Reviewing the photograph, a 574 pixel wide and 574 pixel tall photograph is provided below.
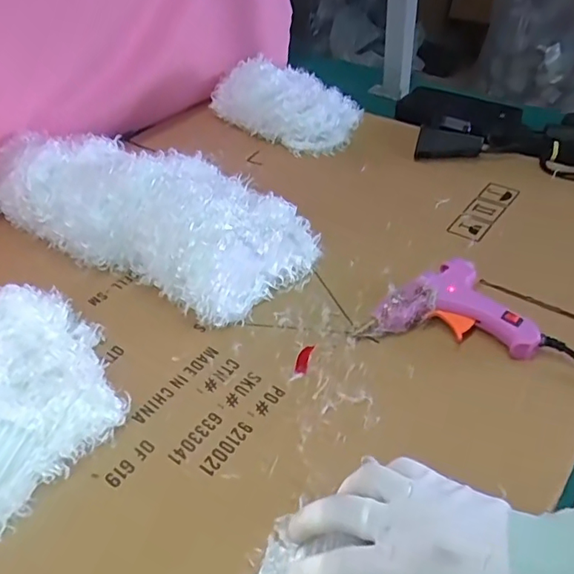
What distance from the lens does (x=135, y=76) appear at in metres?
0.80

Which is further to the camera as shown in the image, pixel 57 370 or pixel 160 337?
pixel 160 337

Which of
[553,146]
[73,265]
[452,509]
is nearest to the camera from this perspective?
[452,509]

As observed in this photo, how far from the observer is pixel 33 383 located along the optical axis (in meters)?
0.41

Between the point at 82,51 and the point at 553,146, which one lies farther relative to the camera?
the point at 82,51

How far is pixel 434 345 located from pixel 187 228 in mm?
239

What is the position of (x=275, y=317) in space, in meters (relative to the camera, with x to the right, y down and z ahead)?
(-0.010, 0.027, 0.488)

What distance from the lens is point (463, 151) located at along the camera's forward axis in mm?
658

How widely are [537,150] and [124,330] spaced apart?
1.742ft

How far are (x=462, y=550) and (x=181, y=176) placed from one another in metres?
0.40

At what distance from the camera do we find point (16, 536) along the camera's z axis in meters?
0.36

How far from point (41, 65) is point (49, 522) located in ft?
2.10

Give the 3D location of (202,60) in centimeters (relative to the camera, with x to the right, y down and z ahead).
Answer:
(-12.2, -32.4, 77.5)

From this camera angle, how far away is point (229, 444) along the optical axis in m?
0.40

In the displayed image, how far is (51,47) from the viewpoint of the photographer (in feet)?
2.47

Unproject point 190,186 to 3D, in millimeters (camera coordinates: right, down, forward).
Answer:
(-92, -96, 519)

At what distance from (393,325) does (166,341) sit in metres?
0.20

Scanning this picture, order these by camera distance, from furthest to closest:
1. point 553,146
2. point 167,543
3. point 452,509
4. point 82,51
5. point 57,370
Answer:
point 82,51
point 553,146
point 57,370
point 167,543
point 452,509

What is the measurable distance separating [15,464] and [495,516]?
31.2cm

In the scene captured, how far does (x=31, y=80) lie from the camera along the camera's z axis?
76.7 cm

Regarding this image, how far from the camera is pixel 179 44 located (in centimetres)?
76.2

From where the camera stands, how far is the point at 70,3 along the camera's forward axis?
0.73 meters
